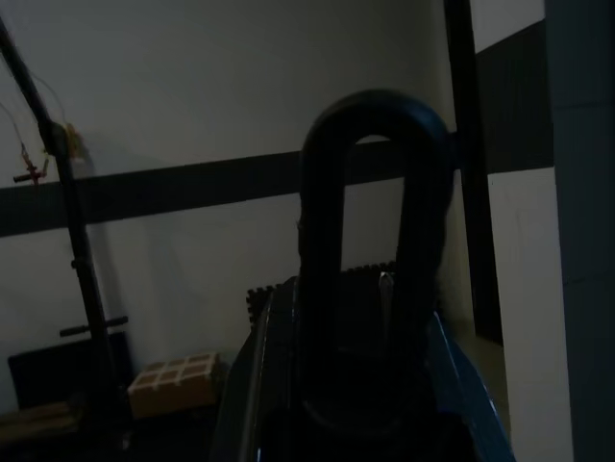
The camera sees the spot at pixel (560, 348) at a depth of 656 mm.
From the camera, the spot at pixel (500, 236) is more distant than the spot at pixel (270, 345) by 681 mm.
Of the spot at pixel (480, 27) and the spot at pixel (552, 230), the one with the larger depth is the spot at pixel (480, 27).
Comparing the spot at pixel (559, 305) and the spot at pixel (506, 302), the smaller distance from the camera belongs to the spot at pixel (559, 305).
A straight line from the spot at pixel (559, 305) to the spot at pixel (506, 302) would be 123 mm long.
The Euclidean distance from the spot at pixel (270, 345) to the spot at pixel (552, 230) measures 691 mm.
